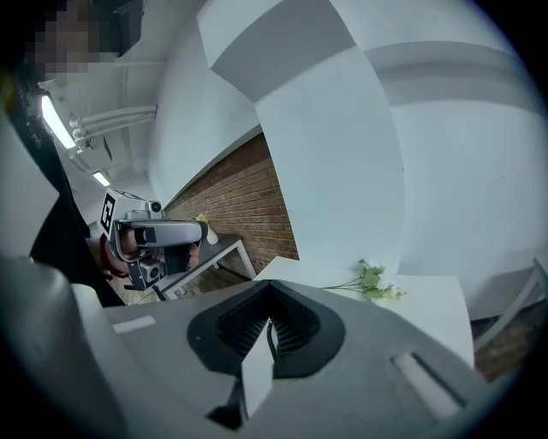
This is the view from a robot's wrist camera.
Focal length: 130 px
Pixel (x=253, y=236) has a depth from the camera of 109 cm.
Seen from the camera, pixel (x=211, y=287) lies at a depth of 177 cm.
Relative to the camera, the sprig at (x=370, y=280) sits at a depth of 31 cm.
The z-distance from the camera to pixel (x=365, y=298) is 31 cm.
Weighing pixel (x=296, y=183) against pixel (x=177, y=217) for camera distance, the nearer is pixel (x=296, y=183).
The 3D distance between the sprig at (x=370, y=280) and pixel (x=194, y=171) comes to 133 cm.
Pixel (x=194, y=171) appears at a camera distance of 100 cm.
